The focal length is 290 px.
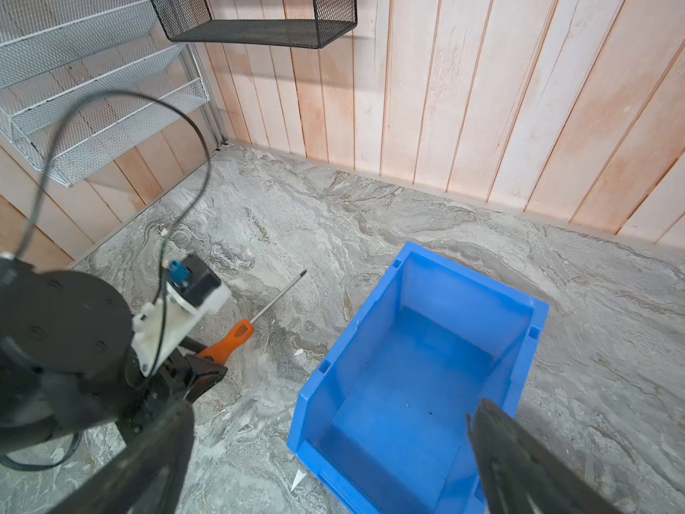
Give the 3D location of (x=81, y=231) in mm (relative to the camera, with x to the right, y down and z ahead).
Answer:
(-544, -49, 580)

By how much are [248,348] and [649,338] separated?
51.2 centimetres

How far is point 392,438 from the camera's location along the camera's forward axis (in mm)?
324

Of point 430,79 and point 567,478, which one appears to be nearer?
point 567,478

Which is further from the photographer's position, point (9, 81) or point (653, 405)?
point (9, 81)

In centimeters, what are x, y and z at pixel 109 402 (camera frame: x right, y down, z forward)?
(-16.9, 9.9, 20.5)

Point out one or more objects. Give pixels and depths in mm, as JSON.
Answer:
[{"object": "marble", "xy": [317, 206], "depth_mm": 574}]

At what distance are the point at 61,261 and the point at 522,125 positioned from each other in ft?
2.901

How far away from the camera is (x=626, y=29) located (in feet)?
1.140

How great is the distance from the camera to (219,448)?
0.333 m

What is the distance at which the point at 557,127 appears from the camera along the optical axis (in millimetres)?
438

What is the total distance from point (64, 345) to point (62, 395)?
36mm

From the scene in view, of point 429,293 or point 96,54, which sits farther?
point 96,54

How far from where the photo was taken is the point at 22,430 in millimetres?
164

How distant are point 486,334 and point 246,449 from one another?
30.6cm

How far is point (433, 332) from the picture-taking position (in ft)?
1.283

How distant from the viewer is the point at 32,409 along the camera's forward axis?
160 mm

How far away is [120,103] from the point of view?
0.553m
